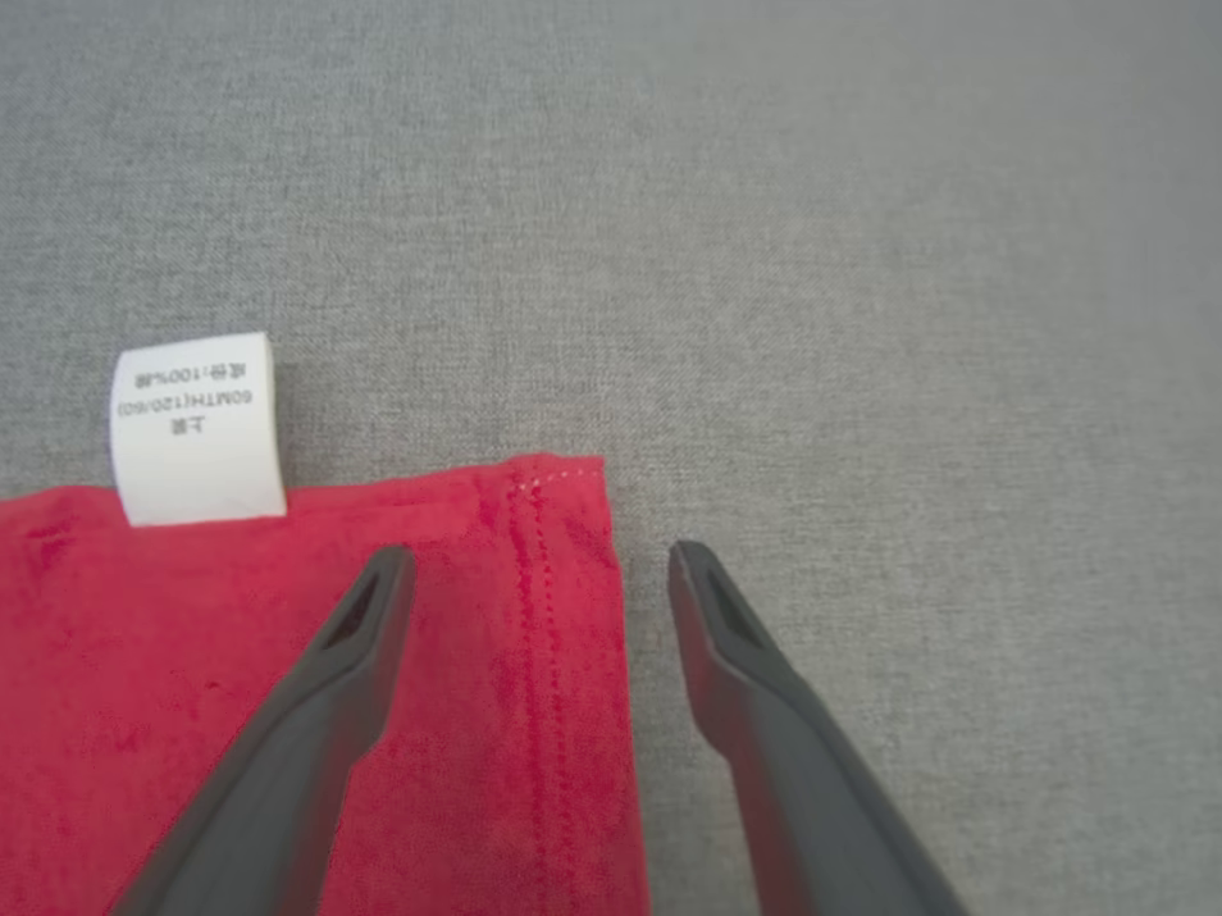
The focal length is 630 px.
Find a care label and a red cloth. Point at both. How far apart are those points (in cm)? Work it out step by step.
Care label: pixel (194, 395), depth ≈ 10.5 cm
Red cloth: pixel (0, 664), depth ≈ 10.5 cm
Difference across the image ≈ 5.7 cm
Depth difference = 10.5 - 10.5 = 0.0 cm
Straight-line distance = √(difference across the image² + depth difference²) = √(5.7² + 0.0²) = 5.7 cm
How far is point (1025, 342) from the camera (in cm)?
14.6
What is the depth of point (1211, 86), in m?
0.19
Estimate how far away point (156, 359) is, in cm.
10.6
